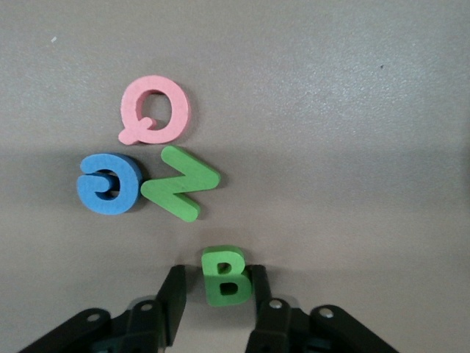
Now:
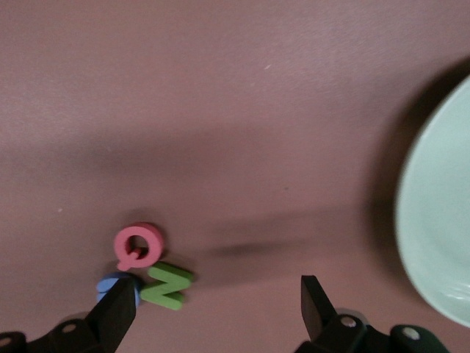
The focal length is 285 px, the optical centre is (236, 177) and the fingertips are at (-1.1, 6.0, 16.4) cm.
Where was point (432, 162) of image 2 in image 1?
out of view
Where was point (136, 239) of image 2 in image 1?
[154, 102]
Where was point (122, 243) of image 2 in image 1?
[134, 100]
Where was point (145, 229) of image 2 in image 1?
[172, 83]
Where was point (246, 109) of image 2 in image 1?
out of view
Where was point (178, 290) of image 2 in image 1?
[199, 189]
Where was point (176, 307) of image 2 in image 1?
[189, 217]
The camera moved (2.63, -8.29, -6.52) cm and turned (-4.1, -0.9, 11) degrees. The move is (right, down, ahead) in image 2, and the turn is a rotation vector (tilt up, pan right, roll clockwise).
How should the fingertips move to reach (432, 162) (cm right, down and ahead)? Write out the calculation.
Match in image 1: out of view, so can't triangulate
Depth ≈ 18.7 cm
Right of the camera = (x − centre x) × depth ÷ focal length = (432 − 236) × 18.7 ÷ 285 = 12.9 cm
Down from the camera = (y − centre y) × depth ÷ focal length = (162 − 177) × 18.7 ÷ 285 = -1.0 cm
Offset = (right, down, depth) − fingertips = (12.9, -1.0, 18.7) − (-1.1, 6.0, 16.4) = (14.0, -7.0, 2.3) cm
Between the fingers? no
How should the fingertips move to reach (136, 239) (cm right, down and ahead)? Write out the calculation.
Match in image 1: (154, 102)
Lens distortion: small
Corrected for the turn = (154, 102) rotated by (4.1, 0.9, -11) degrees = (142, 97)
Parallax in y = 97 − 239 = -142 px
Pixels from centre = 97 − 177 = -80 px
Depth = (focal length × move down − pixels from centre × move ahead) ÷ parallax = (285 × (-8.29) − (-80) × (-6.52)) ÷ (-142) = (-2362.65 − 521.6) ÷ (-142) = -2884.25 ÷ (-142) = 20.3 cm
Right of the camera = (x − centre x) × depth ÷ focal length = (136 − 236) × 20.3 ÷ 285 = -7.1 cm
Down from the camera = (y − centre y) × depth ÷ focal length = (239 − 177) × 20.3 ÷ 285 = 4.4 cm
Offset = (right, down, depth) − fingertips = (-7.1, 4.4, 20.3) − (-1.1, 6.0, 16.4) = (-6.0, -1.6, 3.9) cm
Between the fingers? no
